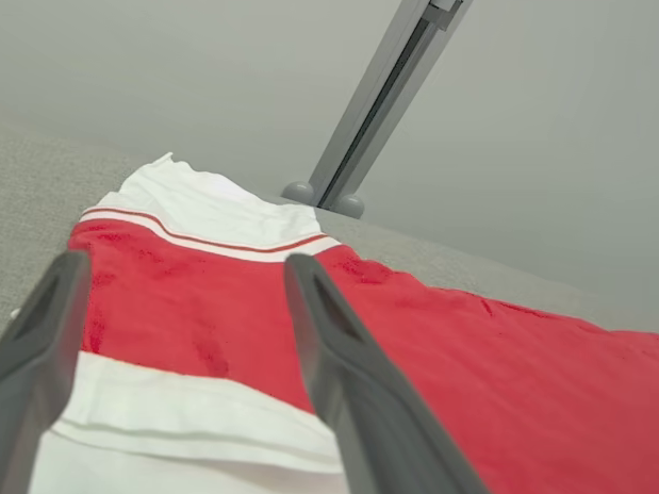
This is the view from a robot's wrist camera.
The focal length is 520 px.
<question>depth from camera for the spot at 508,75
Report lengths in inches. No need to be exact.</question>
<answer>26 inches.</answer>
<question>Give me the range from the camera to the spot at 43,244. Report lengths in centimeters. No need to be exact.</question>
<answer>23 centimeters.</answer>
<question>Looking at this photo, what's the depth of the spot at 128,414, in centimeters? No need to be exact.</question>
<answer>17 centimeters.</answer>
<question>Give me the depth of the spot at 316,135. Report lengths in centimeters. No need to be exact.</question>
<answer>66 centimeters.</answer>
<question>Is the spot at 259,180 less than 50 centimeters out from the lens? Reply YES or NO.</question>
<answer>NO.</answer>
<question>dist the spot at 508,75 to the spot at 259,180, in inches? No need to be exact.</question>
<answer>13 inches.</answer>
